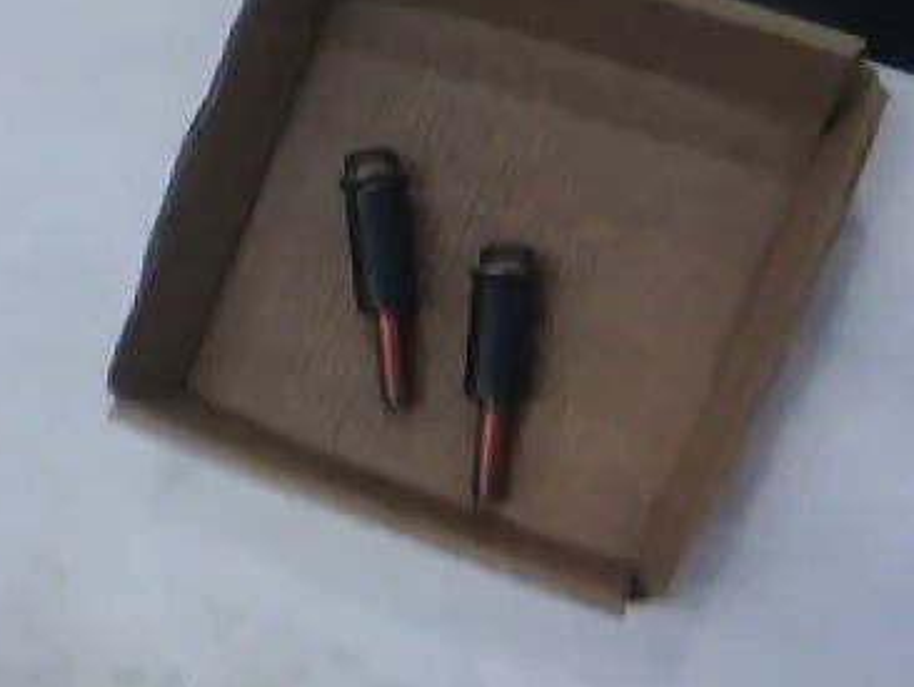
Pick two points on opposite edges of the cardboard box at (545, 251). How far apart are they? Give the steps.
Actual size ≈ 17.0 cm
Edges: (197, 117), (783, 344)
Size in pixels = √((783 − 197)² + (344 − 117)²) = 628 px
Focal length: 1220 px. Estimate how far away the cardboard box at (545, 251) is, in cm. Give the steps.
Distance from the camera = focal length × actual size ÷ size in pixels = 1220 × 17.0 ÷ 628 = 33.0 cm
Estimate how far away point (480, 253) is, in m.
0.351
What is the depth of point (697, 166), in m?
0.352
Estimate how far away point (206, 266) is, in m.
0.364
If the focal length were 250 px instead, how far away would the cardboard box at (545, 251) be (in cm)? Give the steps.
Distance from the camera = focal length × actual size ÷ size in pixels = 250 × 17.0 ÷ 628 = 6.8 cm
